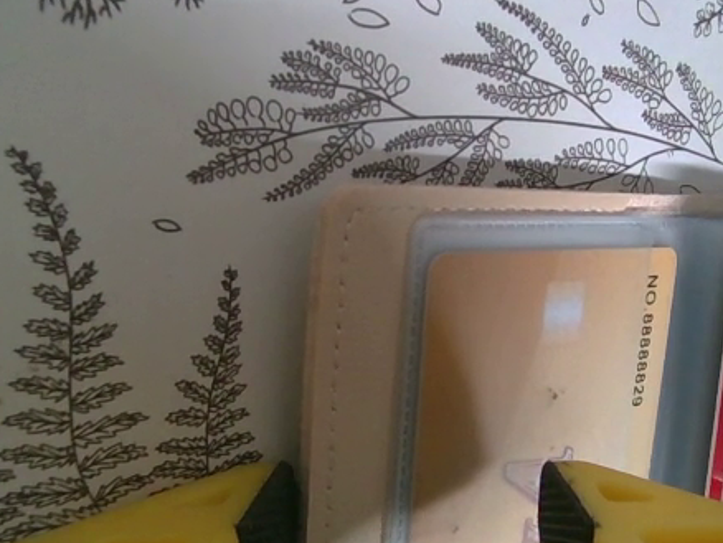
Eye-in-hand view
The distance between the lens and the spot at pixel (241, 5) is 8.1 cm.
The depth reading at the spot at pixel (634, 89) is 11.5 cm.
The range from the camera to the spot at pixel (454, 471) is 9.8 cm.
